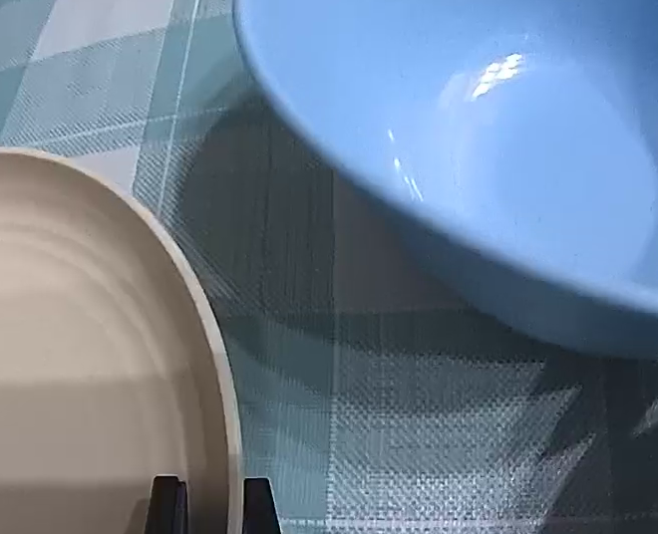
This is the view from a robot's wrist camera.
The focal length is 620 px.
The point at 607,390 is it farther from camera than the point at 225,107? Write 1 for yes and 0 for no.
0

Give me the direct distance from the point at 164,492 to the point at 525,378. Answer in centimeters.
approx. 10.2 centimetres

Which one is farther, camera-wise: the point at 164,492 or the point at 613,482?
the point at 613,482

How far does the point at 229,340 lie from the point of view of this shot? Answer in centimeters.
approx. 17.9 centimetres

Estimate the distance from the camera to the point at 525,378. Answer in centimeters.
approx. 16.1 centimetres

I'd like the distance from the camera to the point at 295,43. Answer in centimeters.
approx. 12.6 centimetres

Please determine how far apart the point at 295,43 and the point at 229,340 are. Answer in centimeters.
approx. 9.1 centimetres

